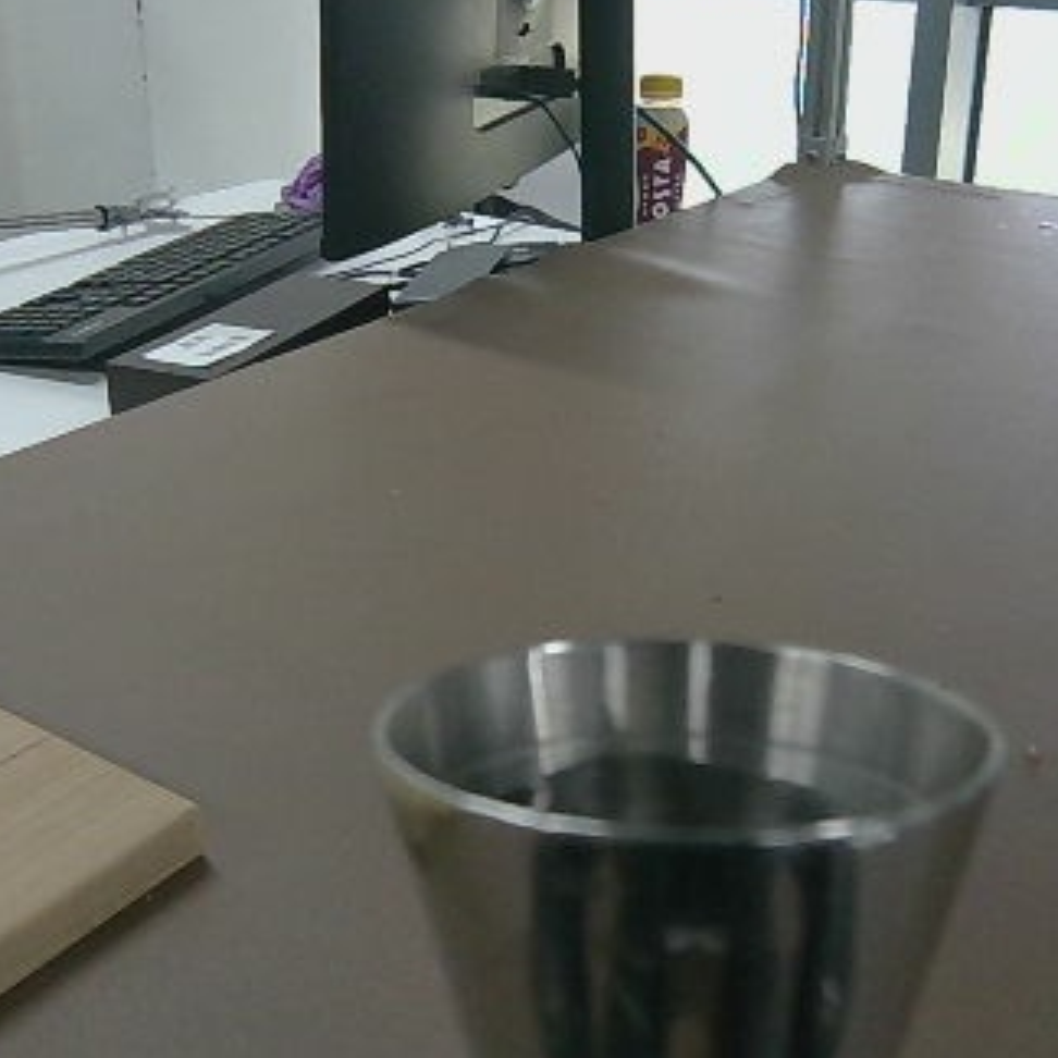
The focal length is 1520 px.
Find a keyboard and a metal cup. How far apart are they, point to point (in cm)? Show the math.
Keyboard: at (115, 308), depth: about 119.3 cm
Metal cup: at (687, 853), depth: about 9.8 cm
Difference in the image plane: about 36.9 cm
Depth difference = 119.3 - 9.8 = 109.5 cm
Distance = sqrt(difference in the image plane^2 + depth difference^2) = sqrt(36.9^2 + 109.5^2) = 115.6 cm
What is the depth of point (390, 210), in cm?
96.9
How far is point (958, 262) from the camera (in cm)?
105.4
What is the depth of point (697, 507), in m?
0.67
